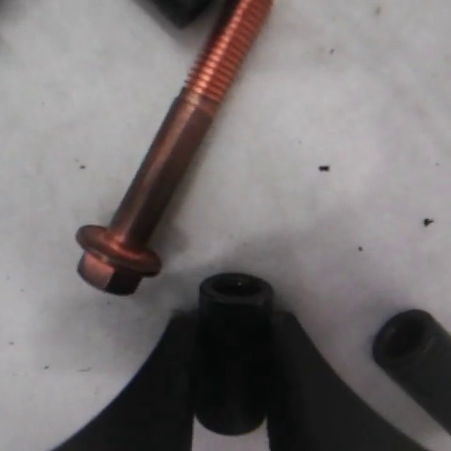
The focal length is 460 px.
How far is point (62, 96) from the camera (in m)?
0.106
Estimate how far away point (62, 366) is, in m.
0.125
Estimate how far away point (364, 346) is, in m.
0.127
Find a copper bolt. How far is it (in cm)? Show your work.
Position in the image: (116, 262)
Edges: (102, 290), (206, 43)
Size in pixels = √((206 - 102)² + (290 - 43)²) = 268 px
Actual size ≈ 5.8 cm
Distance = focal length × actual size / size in pixels = 460 × 5.8 / 268 = 10.0 cm
